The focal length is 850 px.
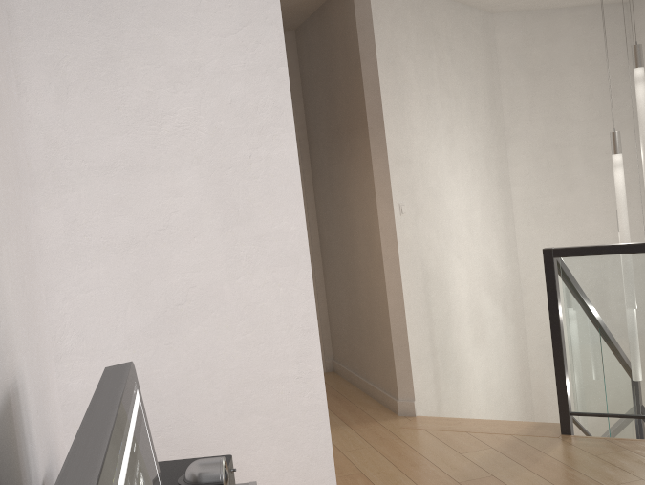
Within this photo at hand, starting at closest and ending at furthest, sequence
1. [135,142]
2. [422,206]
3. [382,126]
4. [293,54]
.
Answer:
1. [135,142]
2. [382,126]
3. [422,206]
4. [293,54]

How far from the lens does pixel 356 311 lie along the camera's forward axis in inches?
234

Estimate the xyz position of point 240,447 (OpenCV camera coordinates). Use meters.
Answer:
(-0.19, 0.47, 1.94)

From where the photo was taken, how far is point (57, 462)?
5.21 ft

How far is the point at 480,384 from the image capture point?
621 centimetres

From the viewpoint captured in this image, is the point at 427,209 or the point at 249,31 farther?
the point at 427,209

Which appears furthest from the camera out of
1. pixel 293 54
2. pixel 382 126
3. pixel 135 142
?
pixel 293 54

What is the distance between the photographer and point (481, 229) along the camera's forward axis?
645 centimetres

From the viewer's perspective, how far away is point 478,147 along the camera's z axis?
6.51 meters

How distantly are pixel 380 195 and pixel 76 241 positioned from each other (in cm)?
350

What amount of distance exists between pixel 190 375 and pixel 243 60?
72 centimetres

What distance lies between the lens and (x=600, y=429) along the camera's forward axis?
17.2 feet

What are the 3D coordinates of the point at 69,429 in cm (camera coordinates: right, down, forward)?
(-56, 41, 184)

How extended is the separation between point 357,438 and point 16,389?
13.0 ft

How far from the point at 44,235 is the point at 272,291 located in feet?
1.72

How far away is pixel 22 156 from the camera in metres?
1.69

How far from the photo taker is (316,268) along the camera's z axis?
22.0 feet

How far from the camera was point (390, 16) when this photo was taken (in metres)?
5.31

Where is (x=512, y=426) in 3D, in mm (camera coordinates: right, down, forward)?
(1069, 1035, 4855)

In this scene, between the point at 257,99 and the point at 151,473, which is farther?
the point at 257,99

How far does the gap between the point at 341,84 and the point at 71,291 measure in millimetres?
4001

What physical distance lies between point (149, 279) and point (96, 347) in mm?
190
